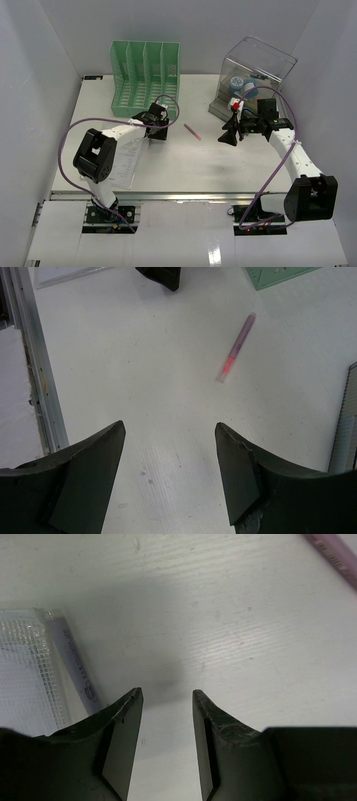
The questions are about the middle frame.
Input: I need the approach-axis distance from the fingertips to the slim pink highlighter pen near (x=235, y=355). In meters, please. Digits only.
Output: 0.19
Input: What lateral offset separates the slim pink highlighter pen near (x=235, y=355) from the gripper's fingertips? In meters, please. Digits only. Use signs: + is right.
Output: 0.09
